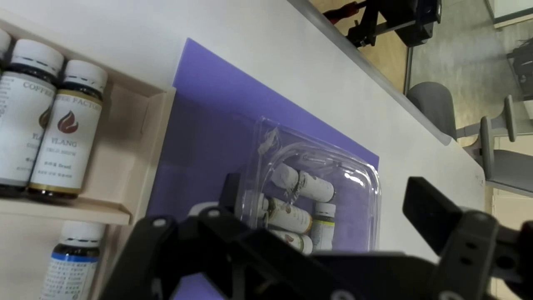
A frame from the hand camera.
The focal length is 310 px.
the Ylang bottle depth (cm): 16.7
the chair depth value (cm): 155.0
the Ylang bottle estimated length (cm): 7.7
